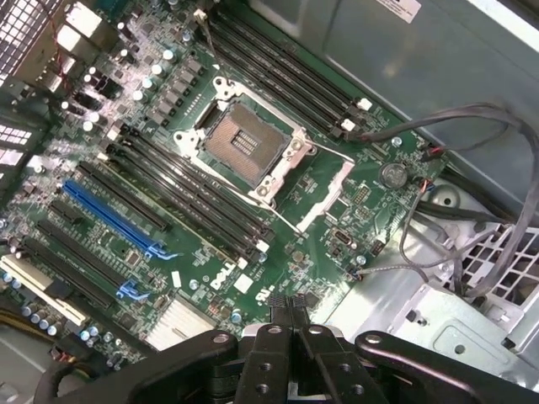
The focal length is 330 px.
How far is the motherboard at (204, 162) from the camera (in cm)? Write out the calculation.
Actual span ≈ 30.5 cm
Edge pixels: (80, 339), (291, 40)
Apparent span = √((291 − 80)² + (339 − 40)²) = 366 px
Distance from the camera = focal length × actual span ÷ apparent span = 330 × 30.5 ÷ 366 = 27.5 cm
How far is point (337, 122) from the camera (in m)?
0.26
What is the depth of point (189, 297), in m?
0.28
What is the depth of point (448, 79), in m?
0.19
